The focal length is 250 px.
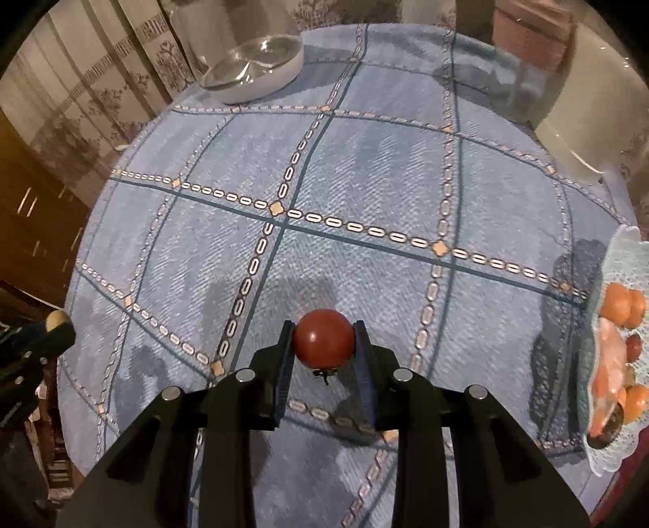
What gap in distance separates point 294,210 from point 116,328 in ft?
0.705

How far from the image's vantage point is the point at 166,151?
0.241 metres

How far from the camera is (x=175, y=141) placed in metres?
0.247

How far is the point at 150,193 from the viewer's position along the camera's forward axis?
0.727 feet

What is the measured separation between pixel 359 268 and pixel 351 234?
0.084 feet

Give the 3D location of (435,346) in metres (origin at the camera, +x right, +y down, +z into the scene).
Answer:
(0.073, 0.052, 0.143)

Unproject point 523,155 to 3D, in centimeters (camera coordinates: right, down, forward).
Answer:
(20.7, -11.3, 17.4)

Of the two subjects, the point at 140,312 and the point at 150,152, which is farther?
the point at 150,152

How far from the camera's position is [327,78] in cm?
25.0

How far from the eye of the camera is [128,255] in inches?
8.03

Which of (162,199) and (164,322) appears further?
(162,199)

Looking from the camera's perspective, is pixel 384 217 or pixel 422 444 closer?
pixel 422 444

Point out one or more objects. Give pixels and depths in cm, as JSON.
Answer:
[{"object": "tabletop", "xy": [365, 171], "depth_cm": 19.1}, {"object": "tomato", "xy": [323, 338], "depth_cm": 10.2}]

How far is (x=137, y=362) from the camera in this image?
170 mm

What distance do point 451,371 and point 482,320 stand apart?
41mm

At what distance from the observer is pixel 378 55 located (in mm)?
252

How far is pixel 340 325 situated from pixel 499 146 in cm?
23.3

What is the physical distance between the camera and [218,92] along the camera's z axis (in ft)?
0.809
